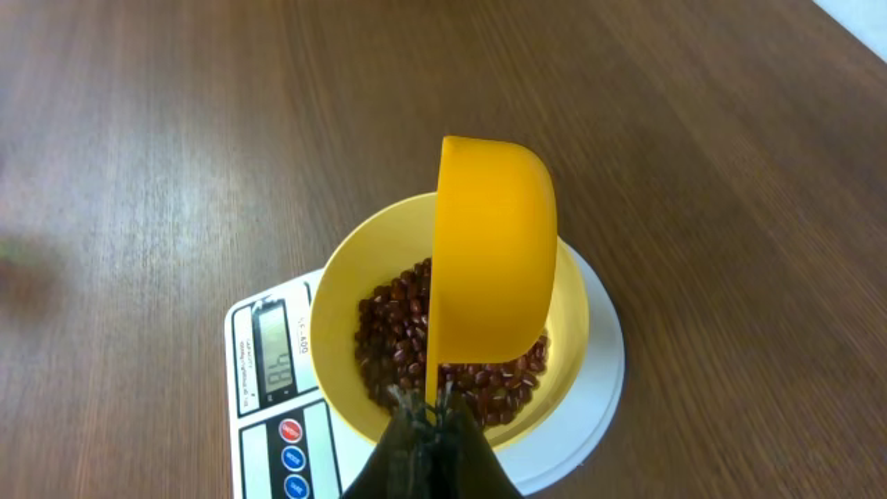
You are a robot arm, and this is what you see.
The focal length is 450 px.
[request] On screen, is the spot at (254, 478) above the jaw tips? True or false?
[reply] False.
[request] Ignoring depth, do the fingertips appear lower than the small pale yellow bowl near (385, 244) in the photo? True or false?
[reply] True.
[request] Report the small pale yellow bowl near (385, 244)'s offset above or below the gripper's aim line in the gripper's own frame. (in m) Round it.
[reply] You'd move 0.02 meters down.
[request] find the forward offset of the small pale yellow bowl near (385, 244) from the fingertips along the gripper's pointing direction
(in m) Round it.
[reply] Something like 0.13 meters.
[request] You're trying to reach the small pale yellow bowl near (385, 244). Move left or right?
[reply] Left, as far as I can tell.
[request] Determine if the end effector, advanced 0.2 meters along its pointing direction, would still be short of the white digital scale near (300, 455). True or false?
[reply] false
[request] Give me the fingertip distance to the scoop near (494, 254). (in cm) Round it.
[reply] About 4 centimeters.
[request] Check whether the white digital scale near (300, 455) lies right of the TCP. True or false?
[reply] false
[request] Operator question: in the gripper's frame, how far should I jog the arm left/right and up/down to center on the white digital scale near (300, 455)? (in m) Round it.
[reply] The gripper should go 0.07 meters left and 0.12 meters down.
